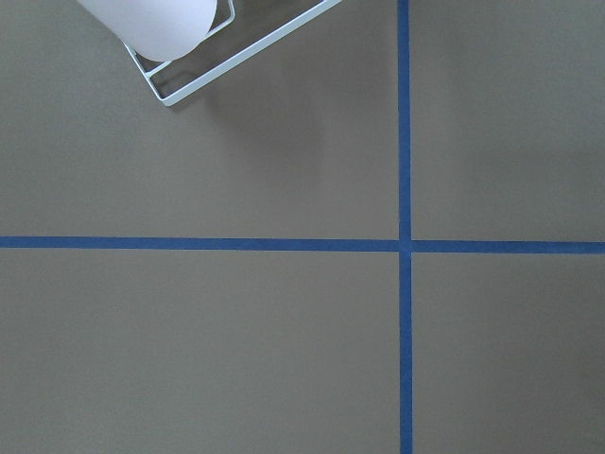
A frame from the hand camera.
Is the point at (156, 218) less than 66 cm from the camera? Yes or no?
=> Yes.
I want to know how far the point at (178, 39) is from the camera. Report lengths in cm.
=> 28.4 cm.
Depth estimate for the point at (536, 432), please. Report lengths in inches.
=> 13.7 in.
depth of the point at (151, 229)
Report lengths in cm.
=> 37.8 cm.
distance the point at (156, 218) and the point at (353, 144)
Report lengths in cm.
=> 18.0 cm.
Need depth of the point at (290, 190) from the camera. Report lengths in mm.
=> 373 mm.
